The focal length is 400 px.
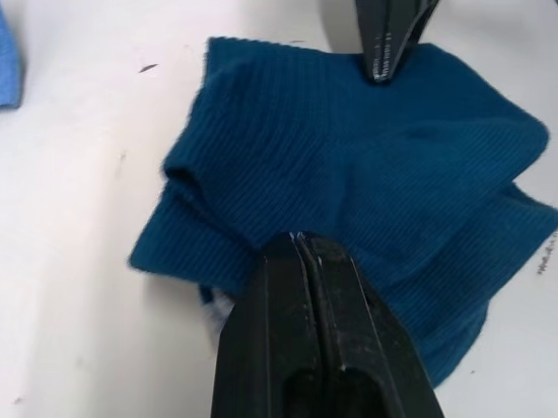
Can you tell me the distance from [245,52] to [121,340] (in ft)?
0.279

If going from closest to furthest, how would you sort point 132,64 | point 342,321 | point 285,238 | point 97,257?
point 342,321 → point 285,238 → point 97,257 → point 132,64

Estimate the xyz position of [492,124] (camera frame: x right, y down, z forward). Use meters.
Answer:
(0.057, -0.023, 0.109)

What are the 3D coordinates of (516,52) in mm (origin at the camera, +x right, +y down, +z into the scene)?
(84, -55, 144)

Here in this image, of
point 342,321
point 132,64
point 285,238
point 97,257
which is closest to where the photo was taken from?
point 342,321

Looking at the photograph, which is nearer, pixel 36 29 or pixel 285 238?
pixel 285 238

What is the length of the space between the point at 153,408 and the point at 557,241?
0.113m

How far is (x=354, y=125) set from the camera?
0.118 meters

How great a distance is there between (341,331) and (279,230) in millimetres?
39

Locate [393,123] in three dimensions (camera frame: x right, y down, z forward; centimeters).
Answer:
(3.3, -2.5, 12.0)

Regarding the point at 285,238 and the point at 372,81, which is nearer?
the point at 285,238

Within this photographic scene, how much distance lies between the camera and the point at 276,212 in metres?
0.098

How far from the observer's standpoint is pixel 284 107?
10.9cm

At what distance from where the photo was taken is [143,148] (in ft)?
0.431

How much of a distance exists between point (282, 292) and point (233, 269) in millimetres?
26

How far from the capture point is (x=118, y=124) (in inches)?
5.47

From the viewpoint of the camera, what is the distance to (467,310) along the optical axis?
93mm

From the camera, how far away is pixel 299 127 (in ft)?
0.358

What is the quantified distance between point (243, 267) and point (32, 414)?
6.3 centimetres

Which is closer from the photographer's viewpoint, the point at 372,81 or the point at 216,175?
the point at 216,175

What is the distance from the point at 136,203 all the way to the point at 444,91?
10.0cm

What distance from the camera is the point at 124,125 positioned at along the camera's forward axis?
5.44 inches

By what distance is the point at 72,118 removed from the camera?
143 millimetres
